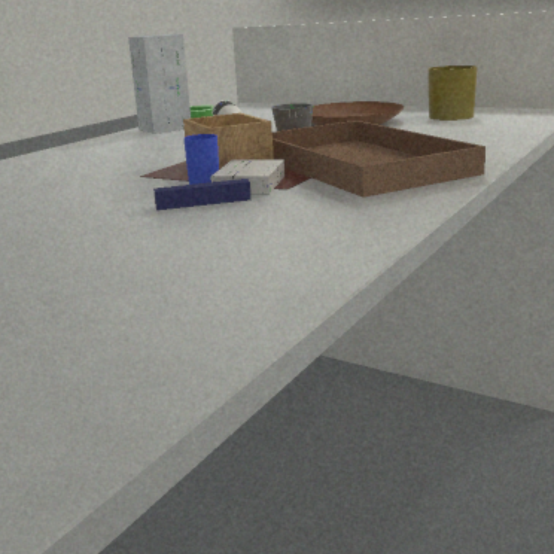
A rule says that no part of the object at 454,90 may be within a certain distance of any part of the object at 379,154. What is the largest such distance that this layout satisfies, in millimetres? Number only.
270

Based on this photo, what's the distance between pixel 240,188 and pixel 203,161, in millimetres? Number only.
98

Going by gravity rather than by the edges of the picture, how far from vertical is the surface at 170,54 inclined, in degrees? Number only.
0

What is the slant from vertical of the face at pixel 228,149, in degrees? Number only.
0

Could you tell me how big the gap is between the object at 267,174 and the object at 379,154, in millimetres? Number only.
25

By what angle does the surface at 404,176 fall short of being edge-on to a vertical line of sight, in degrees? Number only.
0

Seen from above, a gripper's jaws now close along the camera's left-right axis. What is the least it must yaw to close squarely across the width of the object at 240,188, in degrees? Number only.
78

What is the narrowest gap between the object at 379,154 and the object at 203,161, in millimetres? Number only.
110

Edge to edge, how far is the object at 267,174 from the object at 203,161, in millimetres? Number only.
8

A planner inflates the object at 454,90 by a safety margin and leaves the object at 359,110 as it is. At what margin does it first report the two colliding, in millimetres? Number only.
51

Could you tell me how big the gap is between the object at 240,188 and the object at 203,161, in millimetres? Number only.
71

